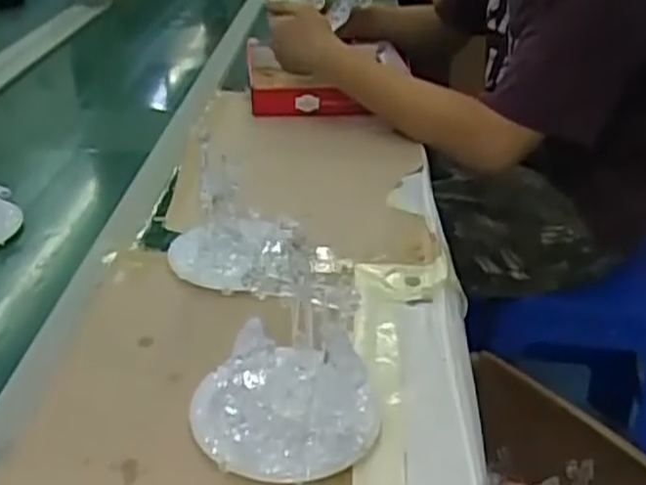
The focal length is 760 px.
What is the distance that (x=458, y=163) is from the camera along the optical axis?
1.02 m

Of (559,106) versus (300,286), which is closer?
(300,286)

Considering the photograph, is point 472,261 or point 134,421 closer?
point 134,421

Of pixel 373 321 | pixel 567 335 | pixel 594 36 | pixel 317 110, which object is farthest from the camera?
pixel 567 335

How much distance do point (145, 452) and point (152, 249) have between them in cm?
27.1

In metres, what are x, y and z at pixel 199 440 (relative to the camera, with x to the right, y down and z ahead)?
(-0.083, 0.133, 0.506)

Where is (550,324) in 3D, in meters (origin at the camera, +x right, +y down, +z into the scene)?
(0.360, 0.129, 1.219)

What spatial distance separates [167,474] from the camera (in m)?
0.48

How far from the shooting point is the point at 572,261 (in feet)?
3.67

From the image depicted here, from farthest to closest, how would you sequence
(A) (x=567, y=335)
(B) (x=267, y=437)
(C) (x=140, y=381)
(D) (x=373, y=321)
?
(A) (x=567, y=335) > (D) (x=373, y=321) > (C) (x=140, y=381) > (B) (x=267, y=437)

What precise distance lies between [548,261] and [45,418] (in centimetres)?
77.9

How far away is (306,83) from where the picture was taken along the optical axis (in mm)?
1024

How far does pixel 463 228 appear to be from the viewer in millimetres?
1043

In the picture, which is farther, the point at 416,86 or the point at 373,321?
the point at 416,86

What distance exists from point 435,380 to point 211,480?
188mm

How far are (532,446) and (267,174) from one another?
0.56m

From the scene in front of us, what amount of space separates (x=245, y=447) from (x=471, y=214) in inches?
25.06

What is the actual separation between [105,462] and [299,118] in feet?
2.05

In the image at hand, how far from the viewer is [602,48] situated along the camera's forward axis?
0.91m

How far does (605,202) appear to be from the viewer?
1.07 meters

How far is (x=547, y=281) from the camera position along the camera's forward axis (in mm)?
1146

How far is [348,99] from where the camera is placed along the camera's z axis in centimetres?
103.4

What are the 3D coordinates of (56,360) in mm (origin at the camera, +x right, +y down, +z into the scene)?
(-202, 89, 564)
